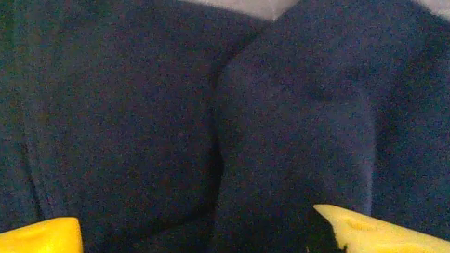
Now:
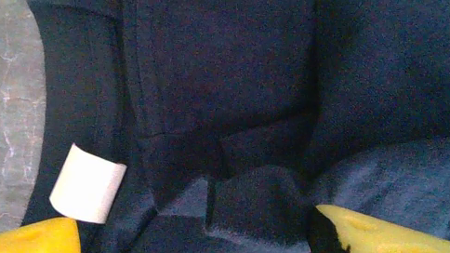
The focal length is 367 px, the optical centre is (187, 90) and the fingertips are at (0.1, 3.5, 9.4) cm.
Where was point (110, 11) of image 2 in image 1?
[16, 139]
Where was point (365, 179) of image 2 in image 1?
out of view
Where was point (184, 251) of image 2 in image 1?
out of view
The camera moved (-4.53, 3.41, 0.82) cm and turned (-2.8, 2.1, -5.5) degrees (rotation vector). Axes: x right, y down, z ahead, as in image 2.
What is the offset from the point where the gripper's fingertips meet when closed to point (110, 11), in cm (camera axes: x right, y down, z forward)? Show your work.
Same point in image 1: (16, 139)
Lens distortion: small
With the camera's turn undone = (16, 139) rotated by (2.8, -2.1, 5.5) degrees = (-3, 104)
Shift in x = -3 - 110 = -113 px
Pixels from centre = -3 - 187 = -190 px
Depth = (focal length * move right - pixels from centre * move ahead) / shift = (367 * (-4.53) - (-190) * 0.82) / (-113) = (-1662.51 - (-155.8)) / (-113) = -1506.71 / (-113) = 13.3 cm
Right of the camera = (x - centre x) * depth / focal length = (110 - 187) * 13.3 / 367 = -2.8 cm
Down from the camera = (y - centre y) * depth / focal length = (11 - 90) * 13.3 / 367 = -2.9 cm
From the fingertips = (right, down, depth) - fingertips = (-2.8, -2.9, 13.3) - (0.1, 3.5, 9.4) = (-2.9, -6.4, 3.9) cm
Between the fingers? no
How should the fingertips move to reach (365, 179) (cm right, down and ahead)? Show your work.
Same point in image 1: out of view, so can't triangulate
Depth by eye ≈ 10.4 cm
Right of the camera = (x - centre x) * depth / focal length = (365 - 187) * 10.4 / 367 = 5.0 cm
Down from the camera = (y - centre y) * depth / focal length = (179 - 90) * 10.4 / 367 = 2.5 cm
From the fingertips = (right, down, depth) - fingertips = (5.0, 2.5, 10.4) - (0.1, 3.5, 9.4) = (4.9, -1.0, 1.0) cm
Between the fingers? maybe
